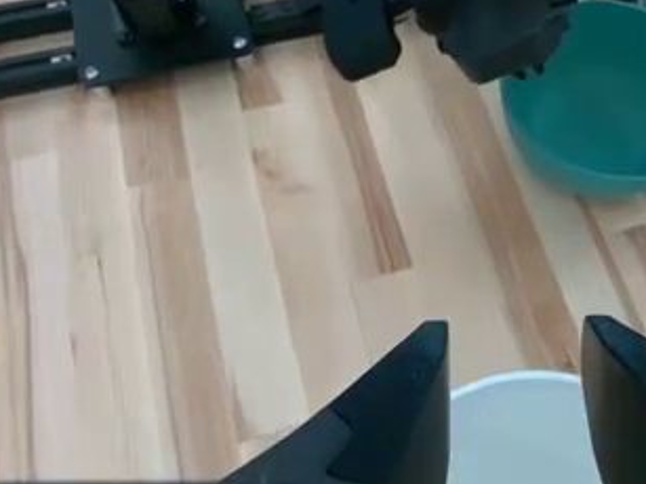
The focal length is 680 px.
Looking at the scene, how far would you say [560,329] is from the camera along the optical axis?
0.427 metres

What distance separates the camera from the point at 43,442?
438 mm

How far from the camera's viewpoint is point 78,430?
0.438 metres

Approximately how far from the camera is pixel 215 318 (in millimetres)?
459

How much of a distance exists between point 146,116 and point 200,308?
16.2 centimetres

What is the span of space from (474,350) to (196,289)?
0.610ft

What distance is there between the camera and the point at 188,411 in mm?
435

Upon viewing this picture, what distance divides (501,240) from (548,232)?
0.034m

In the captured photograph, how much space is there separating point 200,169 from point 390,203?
0.454 feet

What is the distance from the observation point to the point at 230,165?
51.0 centimetres

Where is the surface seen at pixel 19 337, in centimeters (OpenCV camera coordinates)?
(-18.6, 6.0, 46.9)

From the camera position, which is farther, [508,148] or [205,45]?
[205,45]

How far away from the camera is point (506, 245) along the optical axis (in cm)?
45.8

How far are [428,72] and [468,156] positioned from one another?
3.28 inches

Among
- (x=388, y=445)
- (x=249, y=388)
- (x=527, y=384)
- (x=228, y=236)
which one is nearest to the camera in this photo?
(x=388, y=445)

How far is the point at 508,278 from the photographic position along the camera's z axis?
447mm

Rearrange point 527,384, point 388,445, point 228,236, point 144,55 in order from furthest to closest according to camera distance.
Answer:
point 144,55
point 228,236
point 527,384
point 388,445

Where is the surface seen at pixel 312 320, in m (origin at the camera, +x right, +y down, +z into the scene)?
(-0.005, 0.051, 0.451)

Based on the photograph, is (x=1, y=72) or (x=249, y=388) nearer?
(x=249, y=388)

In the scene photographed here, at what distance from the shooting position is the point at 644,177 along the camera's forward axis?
0.405 m

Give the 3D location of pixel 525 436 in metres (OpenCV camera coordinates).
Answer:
(0.082, 0.080, 0.270)

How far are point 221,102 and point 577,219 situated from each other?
0.279 m

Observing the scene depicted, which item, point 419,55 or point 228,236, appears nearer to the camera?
point 228,236
